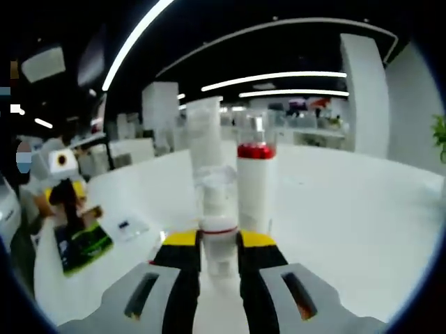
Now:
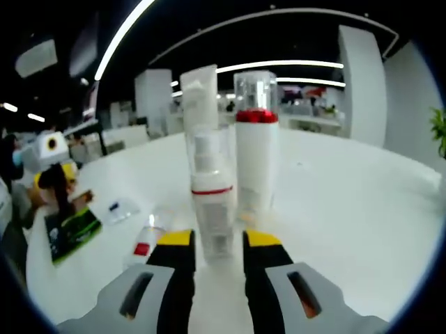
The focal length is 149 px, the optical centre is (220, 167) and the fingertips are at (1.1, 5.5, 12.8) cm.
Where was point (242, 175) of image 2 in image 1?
[242, 203]
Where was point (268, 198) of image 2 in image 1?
[266, 225]
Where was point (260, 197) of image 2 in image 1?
[258, 223]
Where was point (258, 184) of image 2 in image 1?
[257, 212]
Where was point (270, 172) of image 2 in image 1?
[267, 202]
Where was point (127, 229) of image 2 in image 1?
[137, 247]
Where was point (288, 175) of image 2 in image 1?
[288, 196]
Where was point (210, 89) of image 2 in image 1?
[214, 119]
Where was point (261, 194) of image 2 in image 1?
[260, 221]
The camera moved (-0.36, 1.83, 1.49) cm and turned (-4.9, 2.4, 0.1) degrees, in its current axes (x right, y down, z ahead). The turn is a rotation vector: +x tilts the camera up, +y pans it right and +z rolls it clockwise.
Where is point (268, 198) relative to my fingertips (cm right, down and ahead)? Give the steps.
Match in image 1: (266, 225)
Lens distortion: too large to triangulate
Estimated depth: about 14.8 cm
Right of the camera: about 5.0 cm
Down from the camera: about 3.3 cm
From the fingertips = (right, down, depth) - fingertips = (5.0, 3.3, 14.8) - (1.1, 5.5, 12.8) = (3.9, -2.2, 2.0) cm
Is that point where the fingertips would close? no
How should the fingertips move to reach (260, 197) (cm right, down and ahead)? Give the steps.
Match in image 1: (258, 223)
Lens distortion: too large to triangulate
Estimated depth: about 14.5 cm
Right of the camera: about 4.0 cm
Down from the camera: about 3.1 cm
From the fingertips = (right, down, depth) - fingertips = (4.0, 3.1, 14.5) - (1.1, 5.5, 12.8) = (2.9, -2.4, 1.7) cm
Is that point where the fingertips would close? no
